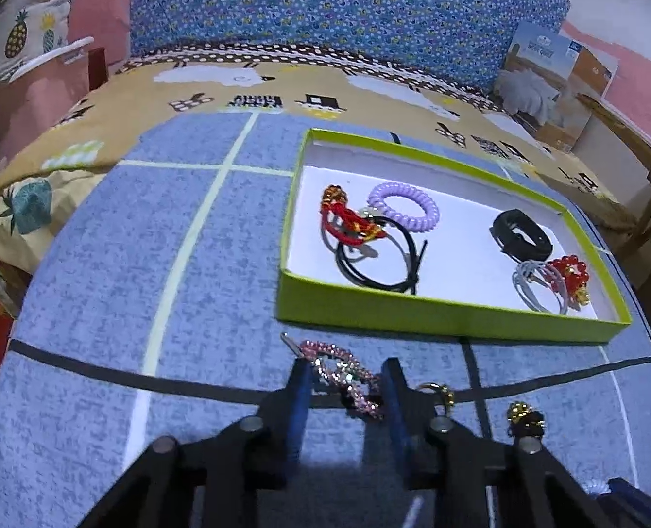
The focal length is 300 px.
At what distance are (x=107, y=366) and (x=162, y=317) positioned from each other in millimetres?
37

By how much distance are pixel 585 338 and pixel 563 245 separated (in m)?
0.132

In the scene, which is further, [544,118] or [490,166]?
[544,118]

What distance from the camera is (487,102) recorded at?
106.2cm

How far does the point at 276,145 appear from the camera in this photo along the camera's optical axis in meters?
0.250

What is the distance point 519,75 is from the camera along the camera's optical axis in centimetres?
92.0

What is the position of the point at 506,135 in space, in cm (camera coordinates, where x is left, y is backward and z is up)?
(-57.9, -78.2, 43.7)

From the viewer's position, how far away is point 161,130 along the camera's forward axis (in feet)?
0.810

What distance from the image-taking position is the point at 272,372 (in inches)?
4.68

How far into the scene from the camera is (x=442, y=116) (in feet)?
2.300

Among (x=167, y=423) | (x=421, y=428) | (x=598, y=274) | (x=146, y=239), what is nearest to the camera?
(x=421, y=428)

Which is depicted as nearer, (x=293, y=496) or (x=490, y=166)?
(x=293, y=496)

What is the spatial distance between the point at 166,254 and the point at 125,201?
6.8cm

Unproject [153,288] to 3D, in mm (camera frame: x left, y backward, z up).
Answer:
(88, -134, -11)

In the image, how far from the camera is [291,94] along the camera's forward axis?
1.846 feet

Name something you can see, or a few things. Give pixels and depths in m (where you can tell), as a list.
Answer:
- pink rhinestone hair clip (344, 377): 0.119 m
- purple coil tie (403, 207)
- blue mat (106, 272): 0.133 m

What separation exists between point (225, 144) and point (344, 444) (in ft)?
0.798

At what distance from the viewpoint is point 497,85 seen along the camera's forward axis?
107.4cm
